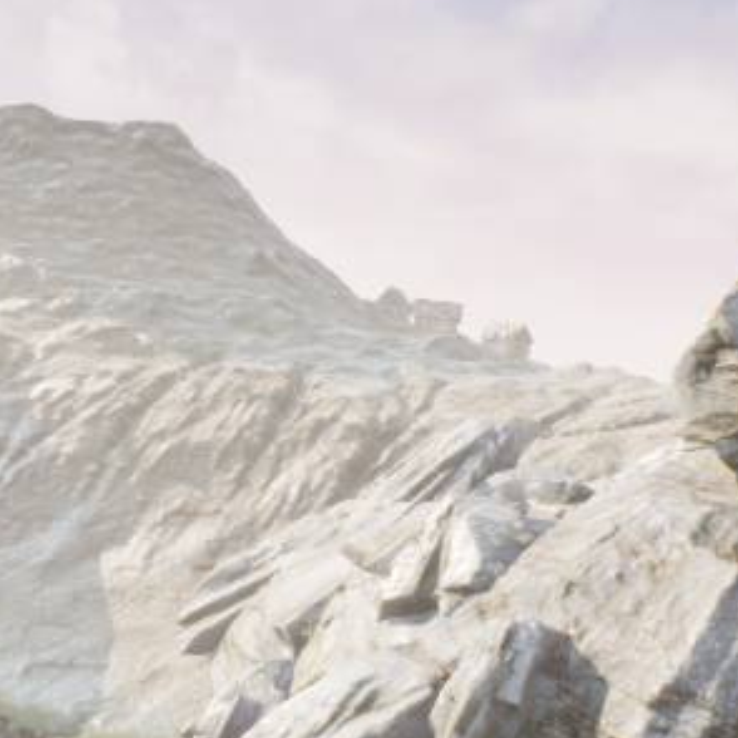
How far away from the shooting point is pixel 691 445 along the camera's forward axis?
2859 cm

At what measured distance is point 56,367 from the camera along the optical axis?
58.1 m

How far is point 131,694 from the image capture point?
29979 millimetres

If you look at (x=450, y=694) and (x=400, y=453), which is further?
(x=400, y=453)

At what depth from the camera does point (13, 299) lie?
70359 mm

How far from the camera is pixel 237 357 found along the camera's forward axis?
68019mm

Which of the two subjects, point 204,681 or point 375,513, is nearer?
point 204,681

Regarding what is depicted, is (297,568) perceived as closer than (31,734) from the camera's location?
No

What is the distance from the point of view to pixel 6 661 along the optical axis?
31.0 metres

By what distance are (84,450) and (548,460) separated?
89.5 feet

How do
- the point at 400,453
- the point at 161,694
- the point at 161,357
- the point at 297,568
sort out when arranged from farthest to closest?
the point at 161,357 → the point at 400,453 → the point at 297,568 → the point at 161,694

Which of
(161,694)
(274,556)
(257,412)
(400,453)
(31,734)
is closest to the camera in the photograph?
(31,734)

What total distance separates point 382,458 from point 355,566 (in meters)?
17.3

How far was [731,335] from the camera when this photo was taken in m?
24.2

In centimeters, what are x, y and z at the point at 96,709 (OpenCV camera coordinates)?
(-1019, 1265, 2873)

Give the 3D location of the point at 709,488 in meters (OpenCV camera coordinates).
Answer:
(9.90, 3.59, 25.83)

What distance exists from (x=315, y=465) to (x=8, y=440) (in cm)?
1897

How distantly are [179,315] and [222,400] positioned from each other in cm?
2339

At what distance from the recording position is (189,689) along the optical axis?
30706 mm

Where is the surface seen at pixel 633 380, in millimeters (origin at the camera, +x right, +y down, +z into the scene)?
(22264, 1039, 73835)

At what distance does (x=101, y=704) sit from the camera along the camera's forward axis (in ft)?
95.4

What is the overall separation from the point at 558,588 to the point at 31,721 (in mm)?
18714

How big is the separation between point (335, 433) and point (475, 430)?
53.1ft
